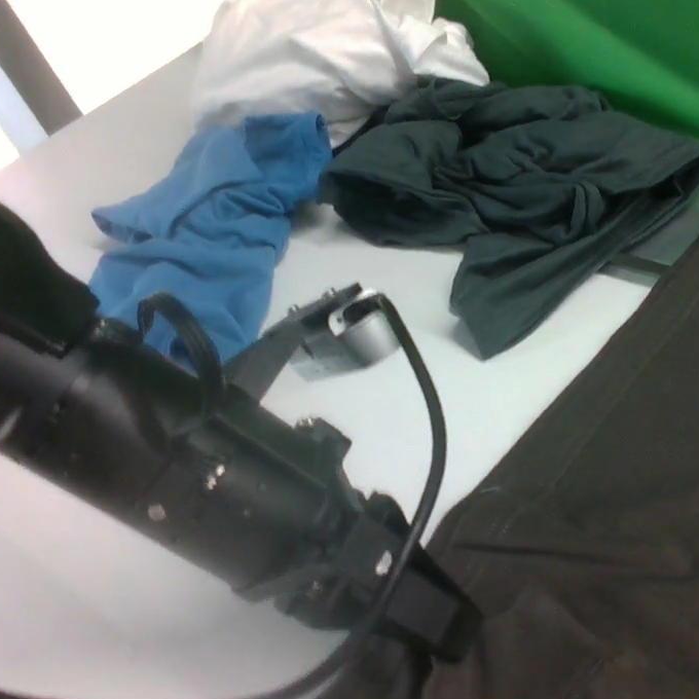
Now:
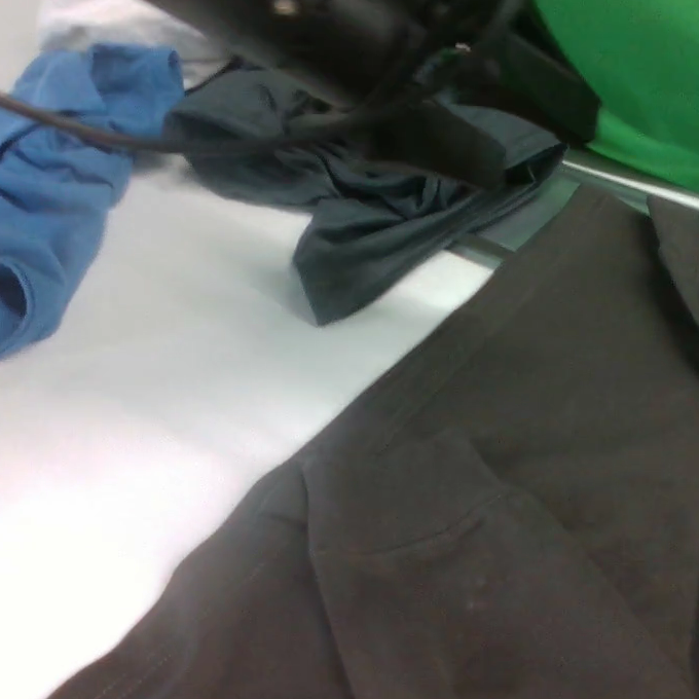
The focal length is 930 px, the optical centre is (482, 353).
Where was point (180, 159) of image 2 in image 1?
[332, 214]
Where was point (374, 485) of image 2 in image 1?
[560, 511]
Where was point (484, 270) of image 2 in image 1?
[642, 288]
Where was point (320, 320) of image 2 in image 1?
[483, 354]
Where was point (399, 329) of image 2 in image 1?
[562, 356]
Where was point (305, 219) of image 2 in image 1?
[458, 257]
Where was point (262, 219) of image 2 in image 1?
[416, 262]
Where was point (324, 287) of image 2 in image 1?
[483, 322]
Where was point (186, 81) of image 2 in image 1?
[332, 141]
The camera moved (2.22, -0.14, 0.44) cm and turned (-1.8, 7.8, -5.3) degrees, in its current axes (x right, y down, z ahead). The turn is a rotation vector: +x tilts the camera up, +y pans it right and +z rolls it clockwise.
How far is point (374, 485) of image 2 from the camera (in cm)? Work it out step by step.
In image 1: (560, 511)
Lens distortion: small
Without the rotation = (560, 511) rotated by (1.8, -7.8, 5.3) degrees = (420, 482)
Shift in x = 420 - 374 = 46 px
Pixels from centre = 420 - 482 = -62 px
Depth = (focal length * move right - pixels from centre * move ahead) / shift = (930 * 2.22 - (-62) * 0.44) / 46 = (2064.6 - (-27.28)) / 46 = 2091.88 / 46 = 45.5 cm
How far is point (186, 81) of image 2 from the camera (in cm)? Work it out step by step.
In image 1: (332, 141)
Lens distortion: small
Without the rotation = (332, 141) rotated by (1.8, -7.8, 5.3) degrees = (219, 83)
Shift in x = 219 - 186 = 33 px
Pixels from centre = 219 - 482 = -263 px
Depth = (focal length * move right - pixels from centre * move ahead) / shift = (930 * 2.22 - (-263) * 0.44) / 33 = (2064.6 - (-115.72)) / 33 = 2180.32 / 33 = 66.1 cm
